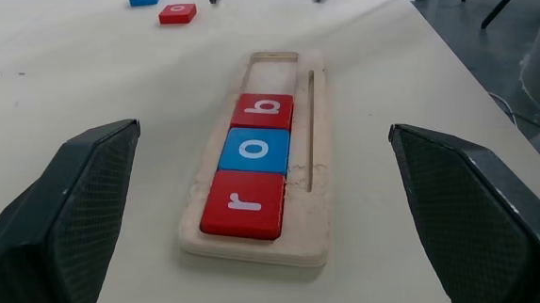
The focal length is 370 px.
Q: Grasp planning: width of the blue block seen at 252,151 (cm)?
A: 2.9 centimeters
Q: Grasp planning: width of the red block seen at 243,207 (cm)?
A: 3.0 centimeters
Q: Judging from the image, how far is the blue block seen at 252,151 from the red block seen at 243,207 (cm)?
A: 3.2 centimeters
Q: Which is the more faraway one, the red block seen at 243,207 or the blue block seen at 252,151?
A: the blue block
